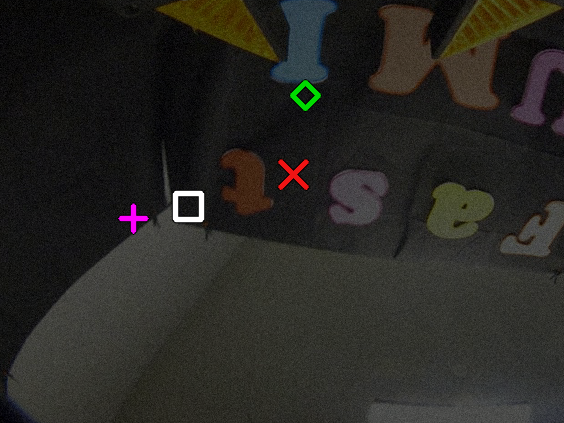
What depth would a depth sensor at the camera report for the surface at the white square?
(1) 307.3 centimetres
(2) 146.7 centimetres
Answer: (2) 146.7 centimetres
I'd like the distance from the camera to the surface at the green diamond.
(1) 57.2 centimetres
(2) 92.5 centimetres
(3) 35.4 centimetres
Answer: (2) 92.5 centimetres
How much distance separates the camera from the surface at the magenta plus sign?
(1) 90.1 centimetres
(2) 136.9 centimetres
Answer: (2) 136.9 centimetres
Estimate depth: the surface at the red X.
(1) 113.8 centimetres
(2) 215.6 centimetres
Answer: (1) 113.8 centimetres
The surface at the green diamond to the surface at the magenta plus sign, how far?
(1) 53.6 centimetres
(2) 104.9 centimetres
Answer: (2) 104.9 centimetres
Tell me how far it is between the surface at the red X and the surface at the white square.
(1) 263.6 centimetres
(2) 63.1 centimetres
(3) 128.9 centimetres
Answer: (2) 63.1 centimetres
